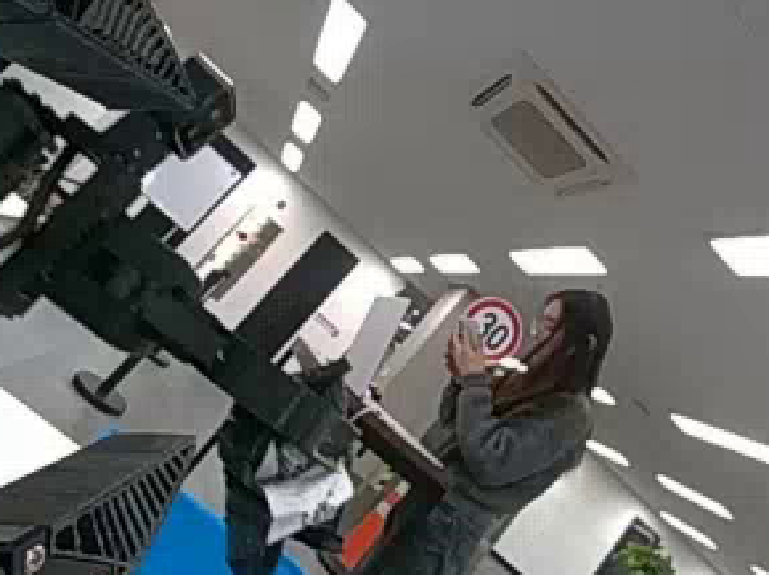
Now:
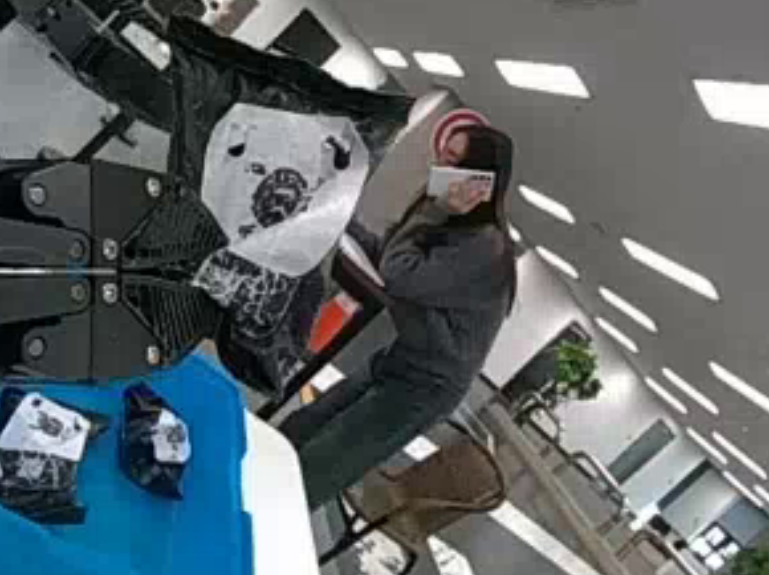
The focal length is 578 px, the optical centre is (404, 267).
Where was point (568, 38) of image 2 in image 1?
[577, 221]
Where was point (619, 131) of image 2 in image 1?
[643, 302]
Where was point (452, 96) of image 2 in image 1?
[470, 294]
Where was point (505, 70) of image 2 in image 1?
[519, 260]
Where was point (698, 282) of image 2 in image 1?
[767, 452]
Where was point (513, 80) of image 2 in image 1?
[528, 269]
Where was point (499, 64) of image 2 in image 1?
[513, 256]
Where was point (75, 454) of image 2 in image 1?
out of view
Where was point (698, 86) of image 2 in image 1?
[716, 246]
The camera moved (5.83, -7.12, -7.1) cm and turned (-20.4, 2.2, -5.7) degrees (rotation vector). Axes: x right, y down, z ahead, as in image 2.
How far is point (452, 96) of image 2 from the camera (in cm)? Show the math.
Match in image 1: (470, 294)
Lens distortion: small
Without the rotation = (470, 294) rotated by (20.4, -2.2, 5.7) degrees = (457, 89)
Parallax in y = 89 - 96 = -7 px, too small to triangulate
Depth: about 676.2 cm
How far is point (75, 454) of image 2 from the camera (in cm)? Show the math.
Match in image 1: out of view, so can't triangulate
Depth: about 43.0 cm
